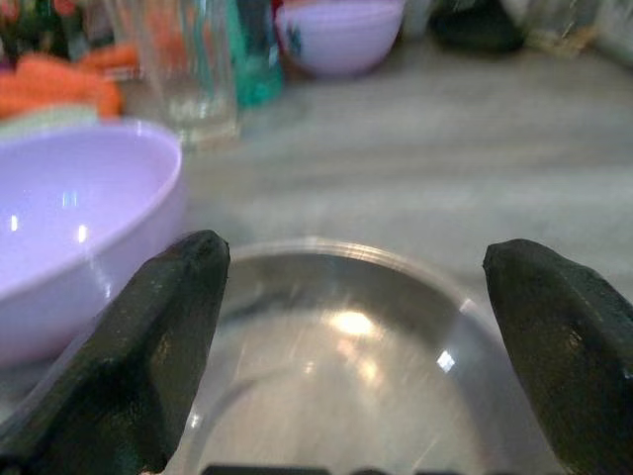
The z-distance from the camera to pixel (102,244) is 12 cm.
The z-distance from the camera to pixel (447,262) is 19 cm.
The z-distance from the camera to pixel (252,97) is 37 cm.
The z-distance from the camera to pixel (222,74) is 30 cm.
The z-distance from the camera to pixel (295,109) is 36 cm.
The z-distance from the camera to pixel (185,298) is 7 cm.
